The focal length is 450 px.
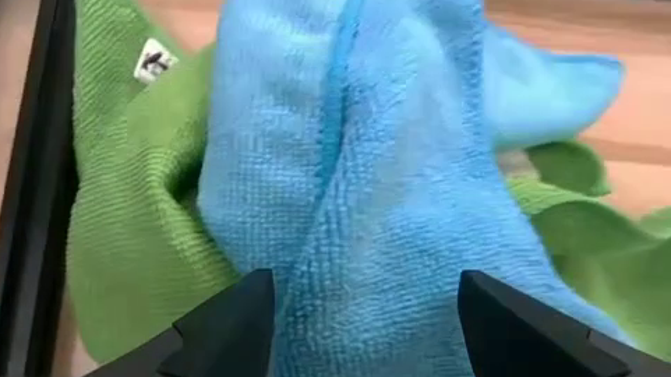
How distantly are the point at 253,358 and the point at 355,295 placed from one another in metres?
0.035

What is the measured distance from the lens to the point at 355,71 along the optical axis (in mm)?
124

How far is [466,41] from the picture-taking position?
0.144 m

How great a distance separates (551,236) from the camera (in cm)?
15.8

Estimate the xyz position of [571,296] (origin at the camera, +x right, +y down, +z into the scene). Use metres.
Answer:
(0.064, 0.030, 0.122)

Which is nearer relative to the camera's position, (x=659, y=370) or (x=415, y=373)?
(x=659, y=370)

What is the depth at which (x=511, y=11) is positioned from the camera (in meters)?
0.250

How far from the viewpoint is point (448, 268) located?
0.116 meters

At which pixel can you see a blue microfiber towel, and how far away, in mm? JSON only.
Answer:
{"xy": [368, 169], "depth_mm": 118}

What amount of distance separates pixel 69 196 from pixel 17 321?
54 mm

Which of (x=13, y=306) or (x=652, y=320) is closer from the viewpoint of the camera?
(x=13, y=306)

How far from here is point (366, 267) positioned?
0.113 m

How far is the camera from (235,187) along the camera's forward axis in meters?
0.119

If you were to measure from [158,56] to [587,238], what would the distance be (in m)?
0.184

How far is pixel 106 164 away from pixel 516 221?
127 millimetres

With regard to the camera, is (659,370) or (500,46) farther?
(500,46)

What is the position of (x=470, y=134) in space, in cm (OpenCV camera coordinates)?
(4.1, -1.6, 13.9)

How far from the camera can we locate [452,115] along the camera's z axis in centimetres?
13.9
